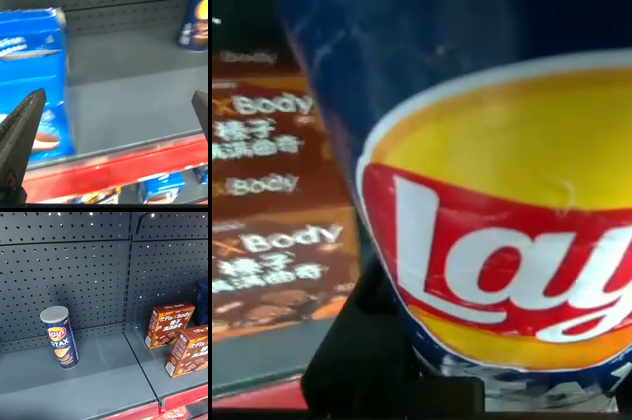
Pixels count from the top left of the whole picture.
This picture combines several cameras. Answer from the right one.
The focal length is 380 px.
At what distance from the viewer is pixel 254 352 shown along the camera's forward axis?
13.93 inches

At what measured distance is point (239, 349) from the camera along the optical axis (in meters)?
0.355

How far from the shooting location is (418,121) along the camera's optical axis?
44 mm

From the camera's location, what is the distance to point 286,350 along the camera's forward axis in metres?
0.355

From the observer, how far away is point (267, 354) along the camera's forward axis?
353 mm

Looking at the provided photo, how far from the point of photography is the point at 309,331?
14.34 inches

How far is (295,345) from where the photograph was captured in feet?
1.176

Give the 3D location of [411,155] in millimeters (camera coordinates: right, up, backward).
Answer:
(-1, 7, -47)

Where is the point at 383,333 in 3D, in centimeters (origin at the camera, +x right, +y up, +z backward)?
(-0.8, -2.7, -8.4)

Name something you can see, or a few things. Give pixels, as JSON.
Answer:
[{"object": "held chip can", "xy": [553, 234]}]

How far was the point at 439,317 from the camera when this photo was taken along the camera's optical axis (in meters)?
0.066
